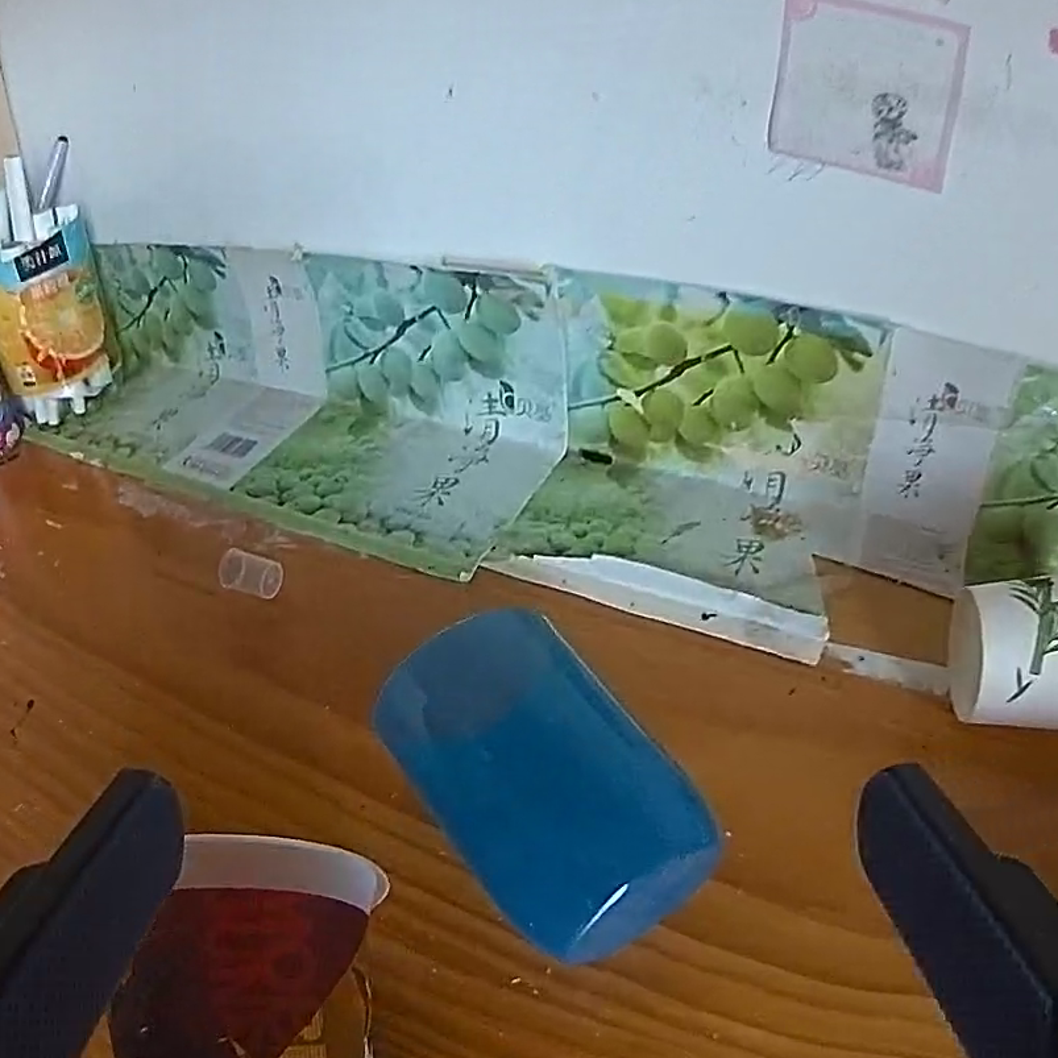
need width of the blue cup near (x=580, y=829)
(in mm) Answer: 64 mm.
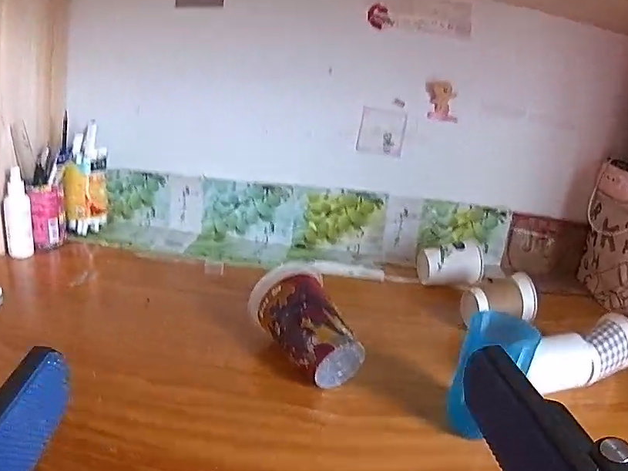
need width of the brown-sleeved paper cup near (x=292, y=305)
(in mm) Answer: 64 mm.
